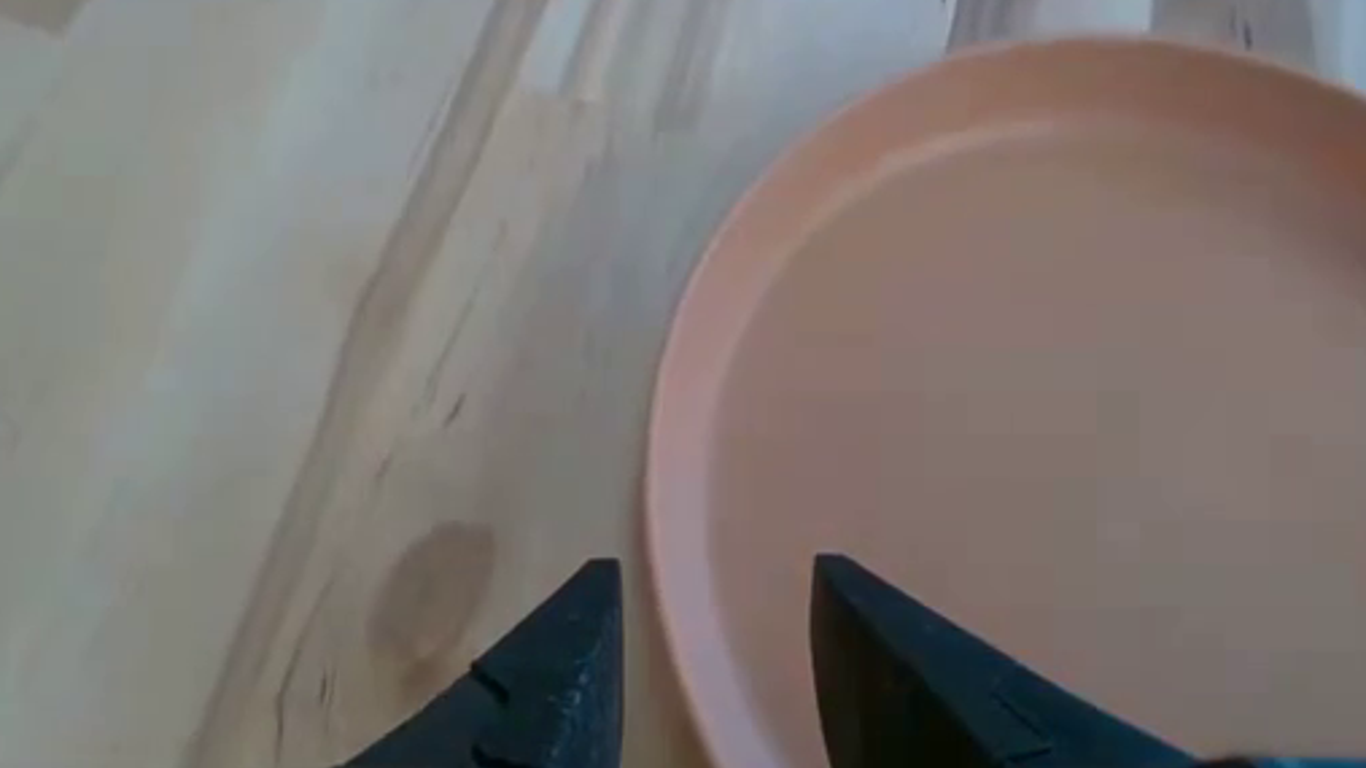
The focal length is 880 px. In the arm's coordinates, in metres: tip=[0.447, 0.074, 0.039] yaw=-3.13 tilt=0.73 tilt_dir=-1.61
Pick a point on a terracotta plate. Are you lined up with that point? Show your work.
Terracotta plate: pixel (1073, 354)
Going straight down, the gripper lands at: (688, 647)
Offset right in the image ≈ 0.079 m
Offset up in the image ≈ 0.060 m
Image right, in the arm's axes = (cos(yaw), sin(yaw)) = (cos(-3.13), sin(-3.13)) = (-1.000, -0.012)
Image up, in the arm's axes = (-sin(yaw), cos(yaw)) = (0.012, -1.000)
Move = offset right · image right + offset up · image up = 0.079 · (-1.000, -0.012) + 0.060 · (0.012, -1.000) = (-0.078, -0.061) m
New position = tip + move = (0.447, 0.074) + (-0.078, -0.061) = (0.369, 0.013) m
Length of the move = √((-0.078)² + (-0.061)²) = 0.099 m
Lined up (within 0.02 m)? 0.099 ≥ 0.02, so no
